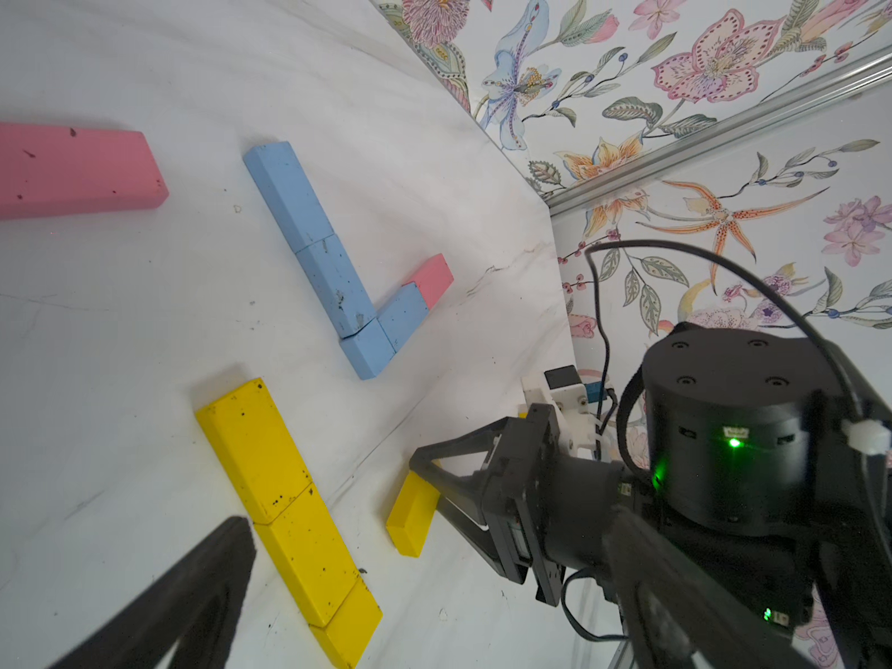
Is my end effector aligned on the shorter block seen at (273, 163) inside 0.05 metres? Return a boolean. False
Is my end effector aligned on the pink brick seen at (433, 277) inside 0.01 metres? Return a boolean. False
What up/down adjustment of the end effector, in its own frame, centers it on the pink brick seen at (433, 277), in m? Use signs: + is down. 0.028
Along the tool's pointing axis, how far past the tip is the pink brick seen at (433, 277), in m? 0.259
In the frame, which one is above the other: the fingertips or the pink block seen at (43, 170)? The pink block seen at (43, 170)
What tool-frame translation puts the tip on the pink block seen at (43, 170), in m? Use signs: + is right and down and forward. -0.147, -0.073, 0.088
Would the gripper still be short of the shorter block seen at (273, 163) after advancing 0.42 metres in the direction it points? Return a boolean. False
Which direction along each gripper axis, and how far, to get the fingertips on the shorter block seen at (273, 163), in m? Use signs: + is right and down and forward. -0.097, -0.068, 0.181
